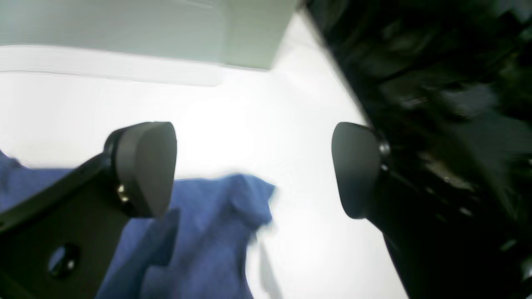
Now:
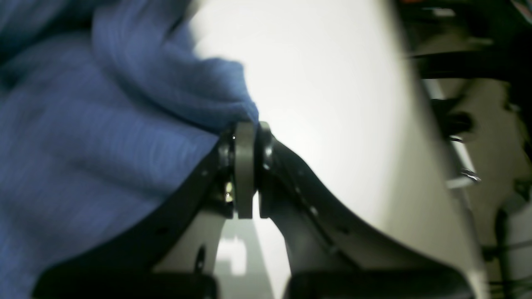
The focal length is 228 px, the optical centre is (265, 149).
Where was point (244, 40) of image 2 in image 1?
[306, 238]
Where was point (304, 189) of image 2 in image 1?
on the gripper
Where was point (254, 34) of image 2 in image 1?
[313, 230]
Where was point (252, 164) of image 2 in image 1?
moved
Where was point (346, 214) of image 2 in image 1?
on the gripper
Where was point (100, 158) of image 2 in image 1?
out of view
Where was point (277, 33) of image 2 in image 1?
[330, 225]
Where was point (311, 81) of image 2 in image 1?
[364, 271]
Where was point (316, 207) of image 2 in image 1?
on the gripper
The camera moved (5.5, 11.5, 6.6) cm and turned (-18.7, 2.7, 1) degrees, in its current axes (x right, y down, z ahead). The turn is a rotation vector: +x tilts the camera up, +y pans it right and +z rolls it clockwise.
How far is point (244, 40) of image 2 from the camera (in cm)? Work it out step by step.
Match in image 1: (306, 238)
Lens distortion: small
Without the rotation = (306, 238) rotated by (18.7, -2.7, -1) degrees = (293, 159)
Parallax in y = 159 - 40 = 119 px
Pixels from centre = 159 - 149 = 10 px
Depth = (focal length * move down - pixels from centre * move ahead) / parallax = (228 * 11.5 - 10 * 6.6) / 119 = (2622 - 66) / 119 = 2556 / 119 = 21.5 cm
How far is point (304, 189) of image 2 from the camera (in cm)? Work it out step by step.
Match in image 1: it moves with the camera, so can't triangulate
Depth by eye: about 7.2 cm
